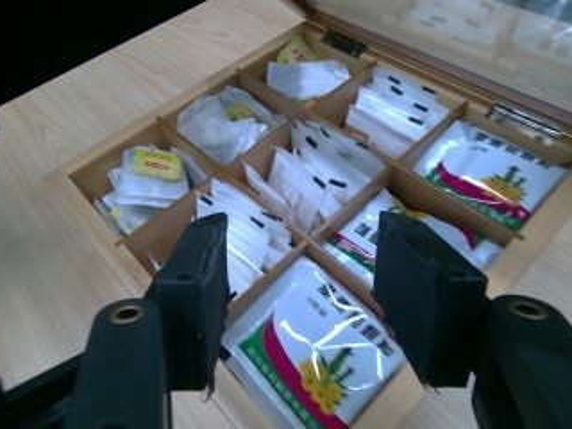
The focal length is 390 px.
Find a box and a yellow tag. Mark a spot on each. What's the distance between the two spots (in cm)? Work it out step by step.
Box: pixel (521, 67), depth: about 20.2 cm
Yellow tag: pixel (154, 163), depth: about 23.7 cm
Difference in the image plane: about 20.7 cm
Depth difference = 23.7 - 20.2 = 3.5 cm
Total distance = sqrt(difference in the image plane^2 + depth difference^2) = sqrt(20.7^2 + 3.5^2) = 21.0 cm
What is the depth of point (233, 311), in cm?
17.8
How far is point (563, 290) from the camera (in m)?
0.238
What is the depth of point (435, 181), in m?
0.220
